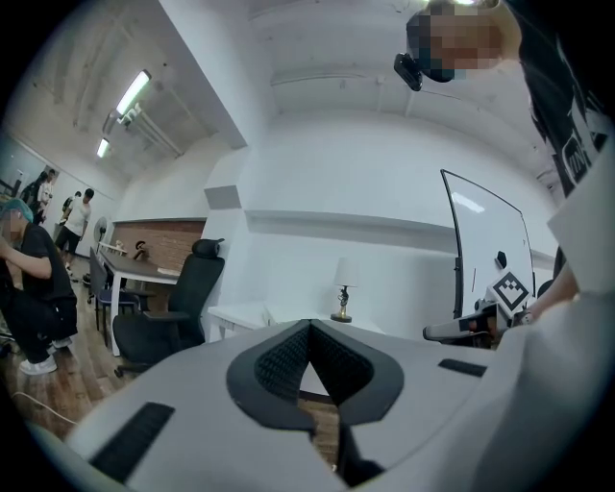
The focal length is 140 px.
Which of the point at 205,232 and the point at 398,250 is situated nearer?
the point at 398,250

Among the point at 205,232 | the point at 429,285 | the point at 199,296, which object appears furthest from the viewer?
the point at 205,232

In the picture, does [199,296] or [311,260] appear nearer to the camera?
[199,296]

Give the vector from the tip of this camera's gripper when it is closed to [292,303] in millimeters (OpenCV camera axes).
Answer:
(-133, 404, 998)

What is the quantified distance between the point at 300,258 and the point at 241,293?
0.615m

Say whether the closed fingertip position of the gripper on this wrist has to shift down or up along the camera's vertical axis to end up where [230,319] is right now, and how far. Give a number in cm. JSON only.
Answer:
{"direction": "down", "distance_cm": 28.7}

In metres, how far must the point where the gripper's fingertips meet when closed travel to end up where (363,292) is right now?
1.060

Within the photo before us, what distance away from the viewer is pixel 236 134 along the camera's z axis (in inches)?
44.01

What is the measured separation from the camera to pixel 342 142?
1.274 meters

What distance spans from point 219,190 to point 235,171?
22.8 centimetres

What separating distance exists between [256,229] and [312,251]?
593 mm

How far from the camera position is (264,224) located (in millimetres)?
1335

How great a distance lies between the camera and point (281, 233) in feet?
4.193

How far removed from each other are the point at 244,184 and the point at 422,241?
163.5 cm

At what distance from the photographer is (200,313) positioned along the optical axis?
0.776 meters

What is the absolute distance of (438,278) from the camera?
94.7 centimetres

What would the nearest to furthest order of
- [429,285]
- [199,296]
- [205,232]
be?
[199,296] → [429,285] → [205,232]

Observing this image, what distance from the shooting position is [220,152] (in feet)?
5.415

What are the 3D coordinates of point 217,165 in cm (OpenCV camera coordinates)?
(-93.1, -82.7, 124.0)

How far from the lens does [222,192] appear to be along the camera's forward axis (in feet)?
3.780

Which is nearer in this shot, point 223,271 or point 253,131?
point 223,271

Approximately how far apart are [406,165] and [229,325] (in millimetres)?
1783

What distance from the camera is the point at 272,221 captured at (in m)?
1.327

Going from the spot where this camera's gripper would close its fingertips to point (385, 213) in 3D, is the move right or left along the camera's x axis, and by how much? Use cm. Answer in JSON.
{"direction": "right", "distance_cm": 57.6}

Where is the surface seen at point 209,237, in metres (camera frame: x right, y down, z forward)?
(-0.900, -0.075, 1.182)

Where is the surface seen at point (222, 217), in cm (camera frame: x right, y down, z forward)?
(-79.5, -26.3, 122.0)

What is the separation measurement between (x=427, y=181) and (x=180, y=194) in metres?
2.906
